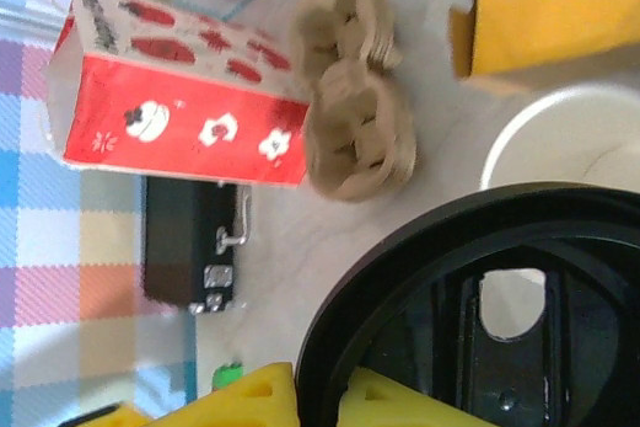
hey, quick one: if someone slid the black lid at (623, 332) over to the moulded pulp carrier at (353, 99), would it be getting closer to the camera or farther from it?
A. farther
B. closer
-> A. farther
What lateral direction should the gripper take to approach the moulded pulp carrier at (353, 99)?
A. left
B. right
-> B. right
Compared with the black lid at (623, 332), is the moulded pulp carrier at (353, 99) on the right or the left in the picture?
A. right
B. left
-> B. left
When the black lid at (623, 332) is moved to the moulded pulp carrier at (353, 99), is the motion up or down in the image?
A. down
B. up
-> B. up
